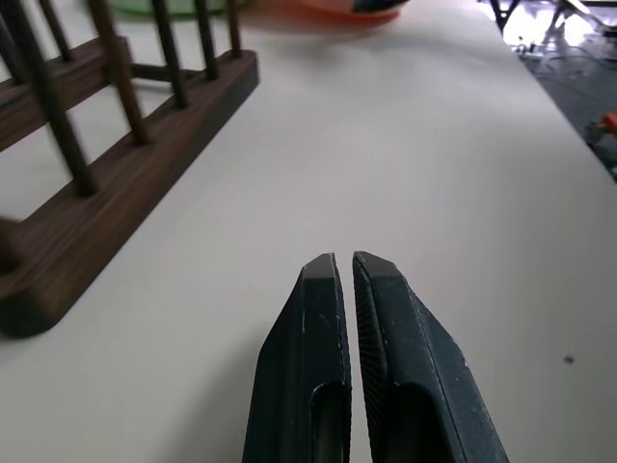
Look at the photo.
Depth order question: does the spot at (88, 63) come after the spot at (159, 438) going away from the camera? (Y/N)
Y
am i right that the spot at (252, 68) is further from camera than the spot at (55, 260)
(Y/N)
Y
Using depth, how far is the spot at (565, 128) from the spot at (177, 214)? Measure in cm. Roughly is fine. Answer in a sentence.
The 3D distance between the spot at (565, 128) and the spot at (177, 214) comes to 23 centimetres.
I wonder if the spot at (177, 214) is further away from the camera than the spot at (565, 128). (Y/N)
N
